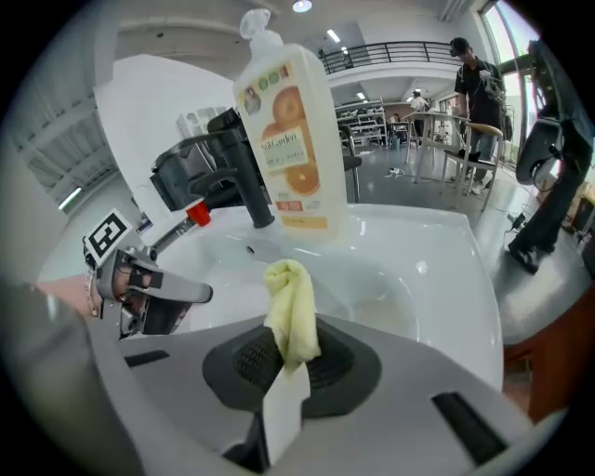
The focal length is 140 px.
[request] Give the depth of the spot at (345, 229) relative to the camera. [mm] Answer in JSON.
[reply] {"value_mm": 189}
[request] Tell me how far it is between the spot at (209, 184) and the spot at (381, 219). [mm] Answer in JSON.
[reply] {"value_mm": 256}
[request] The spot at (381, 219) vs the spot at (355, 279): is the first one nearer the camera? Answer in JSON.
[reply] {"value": false}
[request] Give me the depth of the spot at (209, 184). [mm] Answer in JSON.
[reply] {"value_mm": 177}
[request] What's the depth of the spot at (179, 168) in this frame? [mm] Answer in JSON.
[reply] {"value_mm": 968}
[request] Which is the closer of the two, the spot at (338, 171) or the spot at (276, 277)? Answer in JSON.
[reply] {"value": "spot at (276, 277)"}
